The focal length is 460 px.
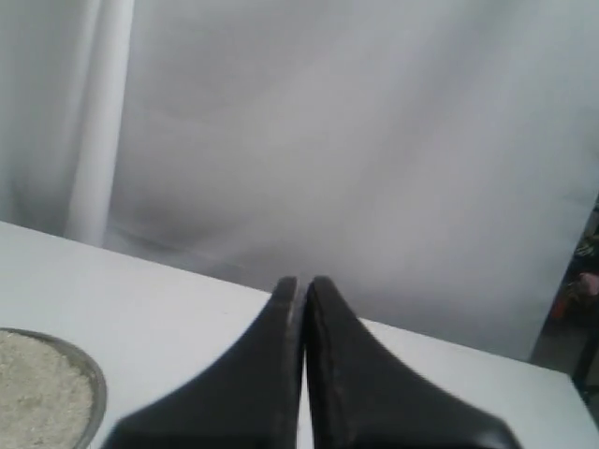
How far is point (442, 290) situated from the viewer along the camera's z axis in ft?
2.611

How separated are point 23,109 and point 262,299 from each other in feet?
1.822

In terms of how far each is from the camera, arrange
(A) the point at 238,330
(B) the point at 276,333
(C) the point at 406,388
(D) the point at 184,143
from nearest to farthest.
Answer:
(C) the point at 406,388 → (B) the point at 276,333 → (A) the point at 238,330 → (D) the point at 184,143

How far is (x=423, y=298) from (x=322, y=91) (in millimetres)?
396

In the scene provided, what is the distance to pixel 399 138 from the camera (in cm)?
73.8

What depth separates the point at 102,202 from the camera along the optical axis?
0.838 metres

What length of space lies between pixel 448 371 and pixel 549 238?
284mm

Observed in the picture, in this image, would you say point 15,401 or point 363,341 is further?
point 15,401

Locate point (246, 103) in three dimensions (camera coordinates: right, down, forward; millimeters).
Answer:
(-87, -171, 770)

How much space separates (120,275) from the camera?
68.6 centimetres

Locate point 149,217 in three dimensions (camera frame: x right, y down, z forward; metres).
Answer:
(-0.283, 0.022, 0.878)

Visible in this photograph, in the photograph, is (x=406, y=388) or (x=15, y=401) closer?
(x=406, y=388)

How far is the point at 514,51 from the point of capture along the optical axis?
26.44 inches

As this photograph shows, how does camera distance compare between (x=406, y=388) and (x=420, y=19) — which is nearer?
(x=406, y=388)

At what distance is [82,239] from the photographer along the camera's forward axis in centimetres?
84.3

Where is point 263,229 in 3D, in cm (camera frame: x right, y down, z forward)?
(-6.4, 4.3, 83.6)

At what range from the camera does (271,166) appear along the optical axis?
2.609 feet

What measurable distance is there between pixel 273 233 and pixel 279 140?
169mm

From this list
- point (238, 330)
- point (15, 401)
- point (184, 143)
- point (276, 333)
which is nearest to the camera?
point (276, 333)

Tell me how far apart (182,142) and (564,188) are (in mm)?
625

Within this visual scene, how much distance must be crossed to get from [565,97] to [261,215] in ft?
1.672

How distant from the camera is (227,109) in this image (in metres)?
0.780

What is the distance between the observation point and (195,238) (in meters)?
0.872
